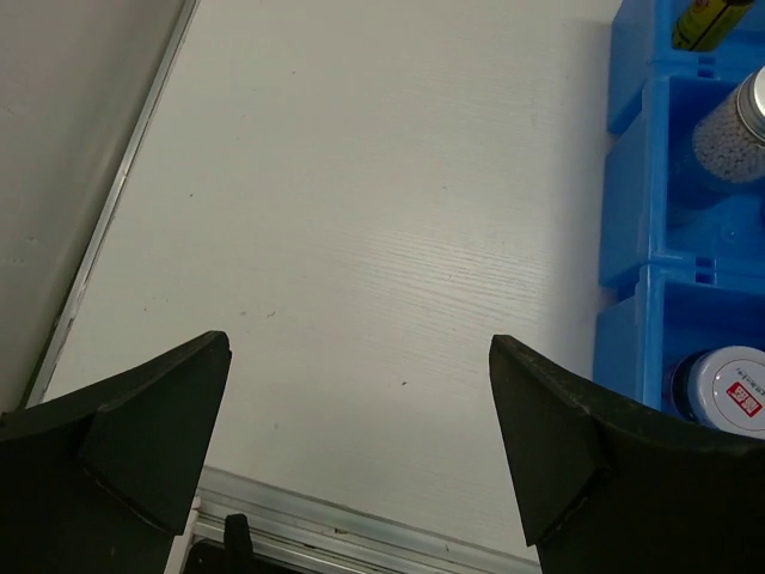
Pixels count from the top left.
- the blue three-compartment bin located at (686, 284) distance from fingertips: 9.9 inches
